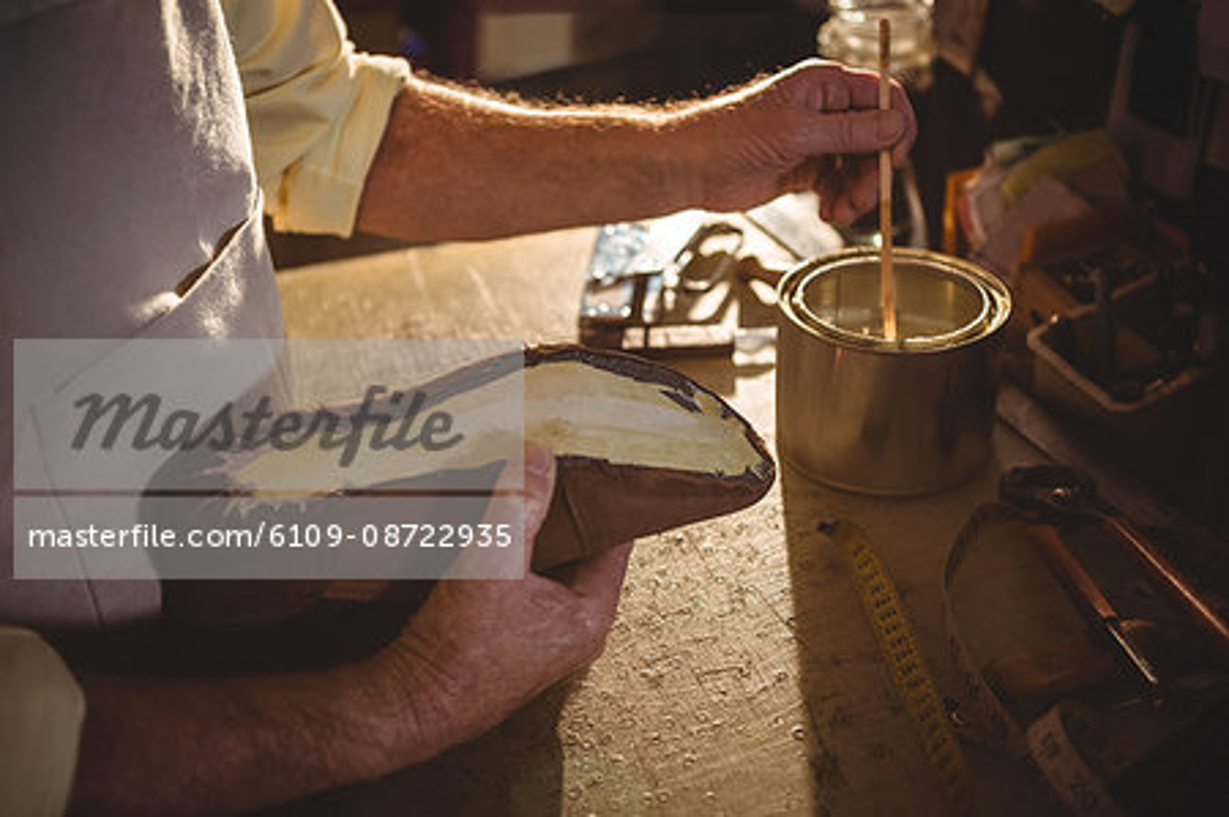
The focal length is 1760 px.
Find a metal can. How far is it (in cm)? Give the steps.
Location: (883, 378)
Opposite edges: (853, 490), (924, 252)
Span in the image = sqrt((924 - 853)^2 + (490 - 252)^2) = 248 px
Real span: about 12.0 cm
Distance from the camera = focal length * real span / span in the image = 1760 * 12.0 / 248 = 85.2 cm
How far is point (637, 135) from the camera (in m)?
0.928
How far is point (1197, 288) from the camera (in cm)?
91.6
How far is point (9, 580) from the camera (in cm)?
71.2
